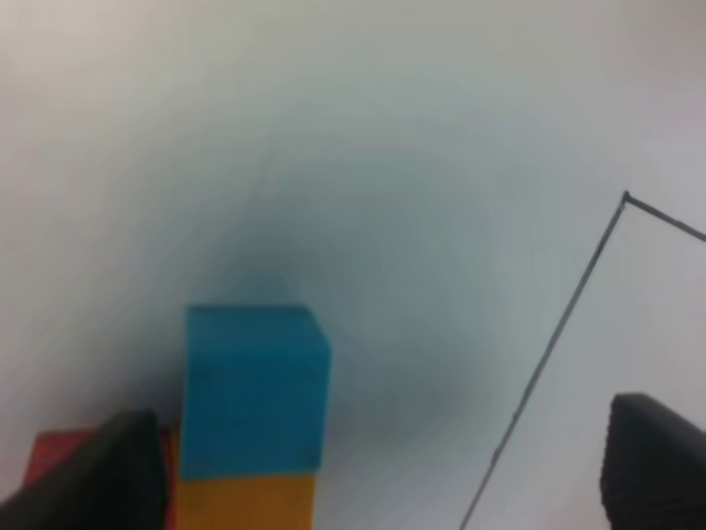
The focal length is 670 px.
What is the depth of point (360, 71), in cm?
21.2
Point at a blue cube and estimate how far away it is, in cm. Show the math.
Position in the image: (253, 388)
Edge pixels: (186, 391), (326, 395)
Span in the image = √((326 - 186)² + (395 - 391)²) = 140 px
Real span ≈ 3.6 cm
Depth = focal length × real span / span in the image = 670 × 3.6 / 140 = 17.2 cm
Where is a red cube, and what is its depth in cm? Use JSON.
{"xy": [49, 453], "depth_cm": 19.4}
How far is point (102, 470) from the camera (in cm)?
9.5
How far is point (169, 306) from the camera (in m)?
0.209
